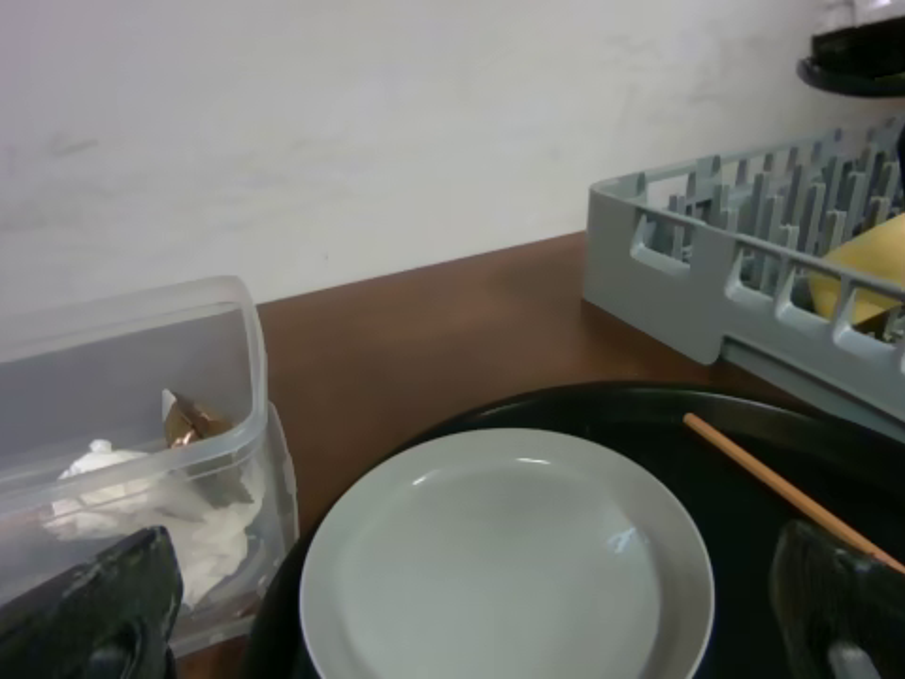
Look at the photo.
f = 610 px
**Question:** Tell me the sideways offset of the white tissue at (159,500) relative to the end effector. Reply in plain English.
**Answer:** The left/right displacement of the white tissue at (159,500) relative to the tool tip is 0.126 m to the left.

**Question:** Question for the scene: gripper goes 0.064 m ahead in its facing direction — is the white tissue at (159,500) still beyond it?
**Answer:** yes

